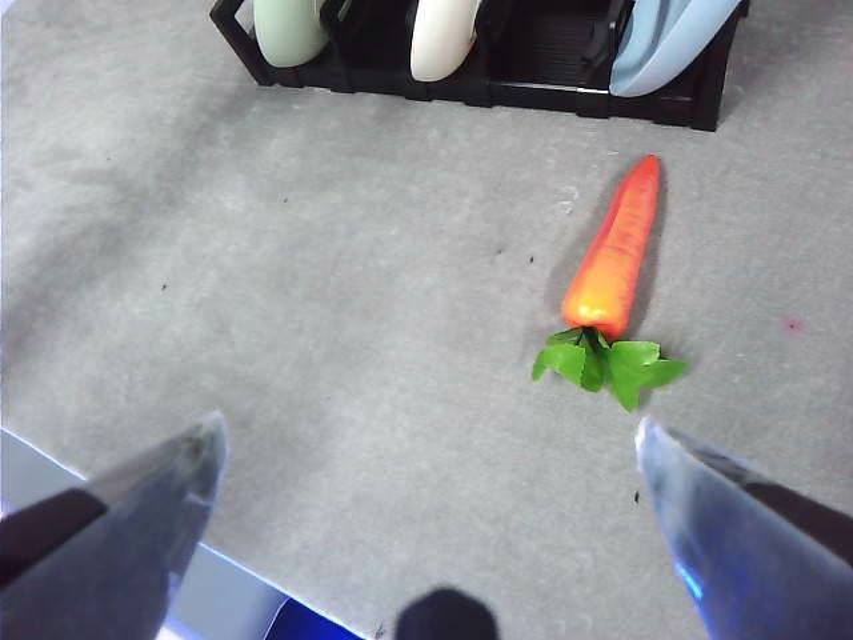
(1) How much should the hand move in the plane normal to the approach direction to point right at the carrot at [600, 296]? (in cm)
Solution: Right by 9.6 cm, down by 4.3 cm.
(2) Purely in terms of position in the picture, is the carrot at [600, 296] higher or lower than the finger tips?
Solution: Higher.
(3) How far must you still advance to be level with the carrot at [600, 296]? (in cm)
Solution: 21.7 cm.
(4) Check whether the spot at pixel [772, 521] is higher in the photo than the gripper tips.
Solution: No.
